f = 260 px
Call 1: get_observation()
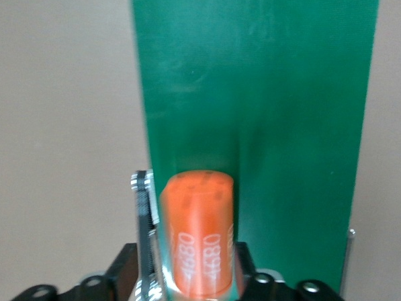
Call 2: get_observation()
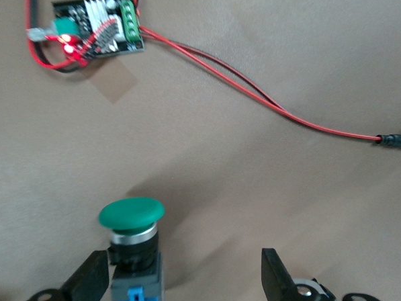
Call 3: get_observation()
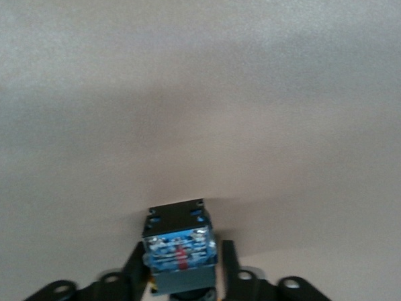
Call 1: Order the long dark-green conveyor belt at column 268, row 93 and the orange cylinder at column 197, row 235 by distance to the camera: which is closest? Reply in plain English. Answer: The orange cylinder is closer.
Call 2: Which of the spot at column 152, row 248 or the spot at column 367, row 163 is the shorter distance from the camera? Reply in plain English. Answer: That's the spot at column 152, row 248.
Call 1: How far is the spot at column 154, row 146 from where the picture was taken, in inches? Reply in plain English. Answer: Depth: 7.5 inches.
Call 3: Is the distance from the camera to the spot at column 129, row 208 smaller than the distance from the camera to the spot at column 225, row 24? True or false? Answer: False.
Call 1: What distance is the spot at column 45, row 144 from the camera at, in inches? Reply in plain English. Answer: 10.9 inches from the camera.
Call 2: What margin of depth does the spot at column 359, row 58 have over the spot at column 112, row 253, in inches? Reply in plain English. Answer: Around 1.6 inches, I think.
